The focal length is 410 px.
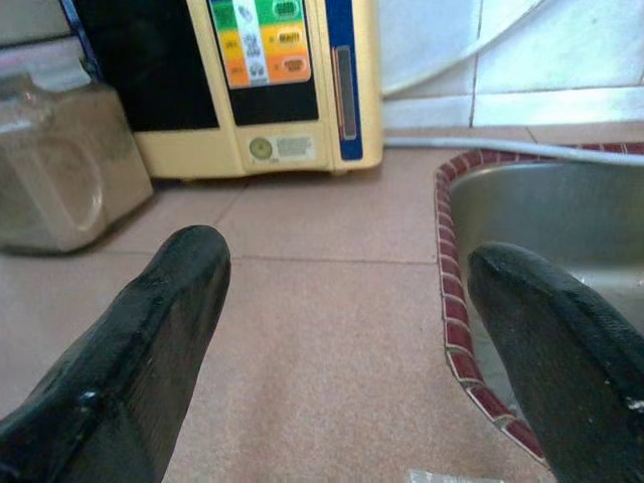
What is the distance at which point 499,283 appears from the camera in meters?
0.089

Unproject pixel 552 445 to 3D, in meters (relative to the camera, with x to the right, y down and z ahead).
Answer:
(0.041, 0.037, 0.072)

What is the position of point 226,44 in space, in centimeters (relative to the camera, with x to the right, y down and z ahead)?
(-7.7, -15.1, 30.9)

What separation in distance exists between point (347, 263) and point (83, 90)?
0.777 feet

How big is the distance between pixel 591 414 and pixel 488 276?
37 millimetres

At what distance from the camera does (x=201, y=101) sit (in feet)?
1.104

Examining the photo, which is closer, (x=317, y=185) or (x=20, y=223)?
(x=20, y=223)

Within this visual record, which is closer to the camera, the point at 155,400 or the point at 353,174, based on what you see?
the point at 155,400

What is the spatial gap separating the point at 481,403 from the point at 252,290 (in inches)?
5.87

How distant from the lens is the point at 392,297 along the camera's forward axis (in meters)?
0.245

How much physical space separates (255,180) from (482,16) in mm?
289

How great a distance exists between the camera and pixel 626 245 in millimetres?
412

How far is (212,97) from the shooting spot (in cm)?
33.3

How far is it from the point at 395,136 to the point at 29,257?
37.8cm

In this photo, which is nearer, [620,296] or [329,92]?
[329,92]

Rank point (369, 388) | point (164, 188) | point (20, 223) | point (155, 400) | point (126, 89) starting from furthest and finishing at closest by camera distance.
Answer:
point (164, 188) → point (126, 89) → point (20, 223) → point (369, 388) → point (155, 400)

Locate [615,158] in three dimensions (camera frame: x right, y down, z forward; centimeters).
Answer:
(27.0, -7.6, 37.4)

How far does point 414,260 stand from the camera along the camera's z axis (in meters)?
0.274

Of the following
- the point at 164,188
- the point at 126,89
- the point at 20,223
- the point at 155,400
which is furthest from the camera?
the point at 164,188

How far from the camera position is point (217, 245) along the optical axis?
96mm

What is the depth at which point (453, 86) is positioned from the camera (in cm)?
45.2

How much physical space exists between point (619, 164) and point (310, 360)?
354 mm

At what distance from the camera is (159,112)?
13.74 inches
